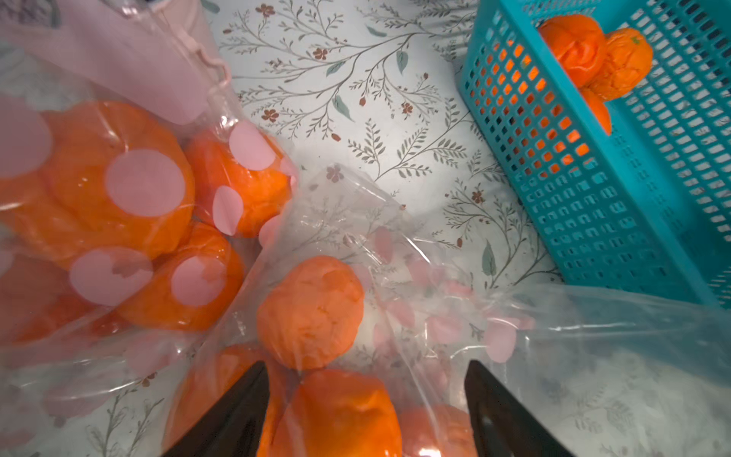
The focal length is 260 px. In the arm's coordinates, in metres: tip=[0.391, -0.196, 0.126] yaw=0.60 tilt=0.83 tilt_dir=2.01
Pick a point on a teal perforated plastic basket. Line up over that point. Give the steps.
Teal perforated plastic basket: pixel (625, 197)
Spot straight below the gripper: (347, 354)
Offset right in the picture: about 0.159 m
Offset up in the picture: about 0.083 m
Picture right, in the arm's axes = (cos(yaw), sin(yaw)) = (cos(0.60), sin(0.60)) = (0.825, 0.565)
Picture up, in the arm's axes = (-sin(yaw), cos(yaw)) = (-0.565, 0.825)
Move = offset right * picture right + offset up * picture up = 0.159 * (0.825, 0.565) + 0.083 * (-0.565, 0.825) = (0.084, 0.158) m
Goal = tip + move = (0.391, -0.196) + (0.084, 0.158) = (0.475, -0.038) m
Distance to move = sqrt(0.084^2 + 0.158^2) = 0.179 m
Lined up to begin with (within 0.02 m)? 0.179 >= 0.02, so no
